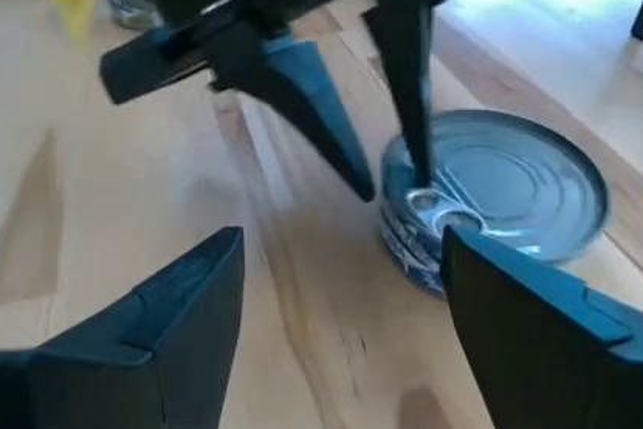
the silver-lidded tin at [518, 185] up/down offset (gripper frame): 2.3 centimetres down
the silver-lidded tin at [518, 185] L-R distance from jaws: 7.5 centimetres right
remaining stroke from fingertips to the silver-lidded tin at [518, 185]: 8.9 centimetres
